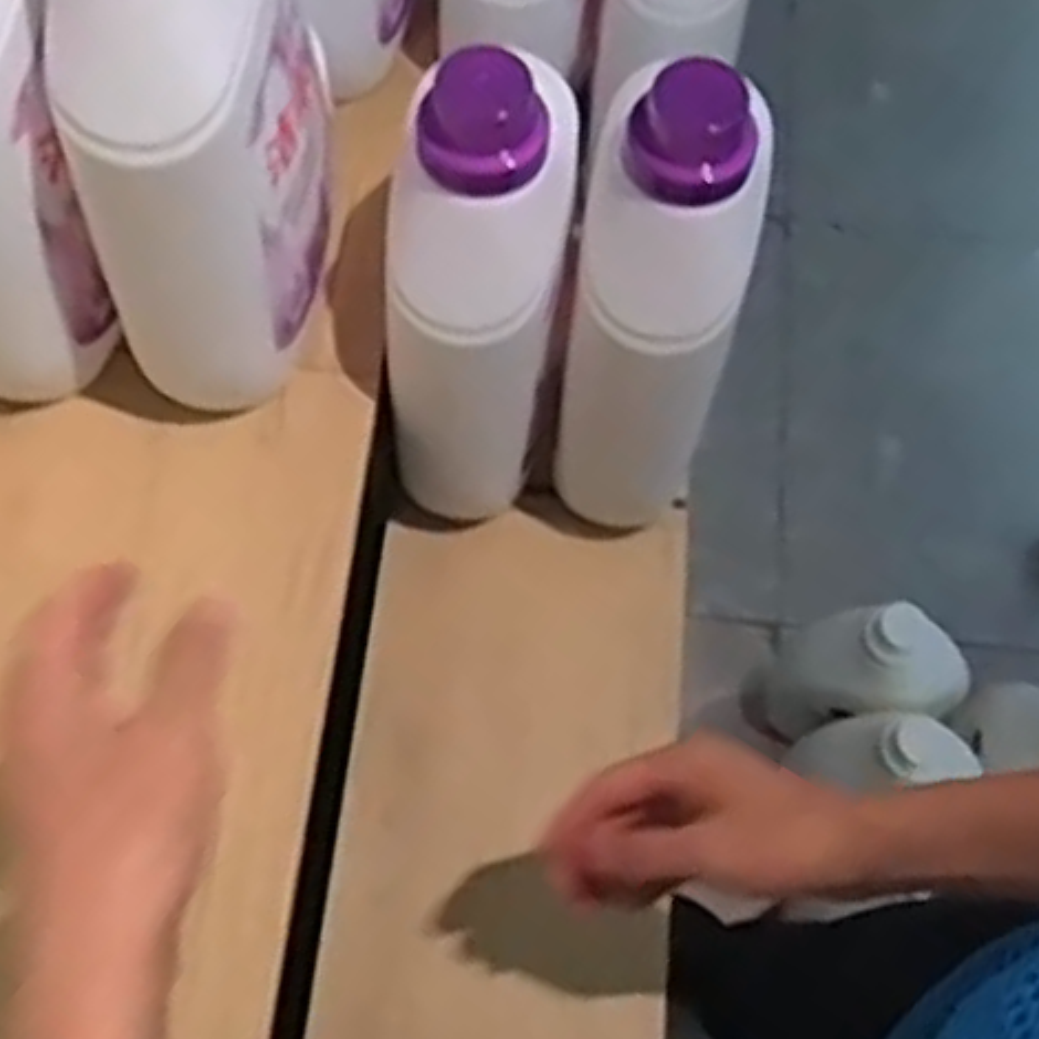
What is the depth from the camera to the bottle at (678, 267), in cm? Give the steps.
Edge pixels: (699, 58), (620, 531)
Actual span across the view ~ 27.9 cm
Apparent span = sqrt((699 - 620)**2 + (531 - 58)**2) = 480 px
Focal length ~ 1340 px
Distance from the camera = focal length * actual span / apparent span = 1340 * 27.9 / 480 = 77.9 cm
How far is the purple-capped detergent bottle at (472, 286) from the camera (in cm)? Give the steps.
Edge pixels: (507, 49), (427, 517)
Actual span across the view ~ 27.0 cm
Apparent span = sqrt((507 - 427)**2 + (517 - 49)**2) = 475 px
Distance from the camera = focal length * actual span / apparent span = 1340 * 27.0 / 475 = 76.2 cm
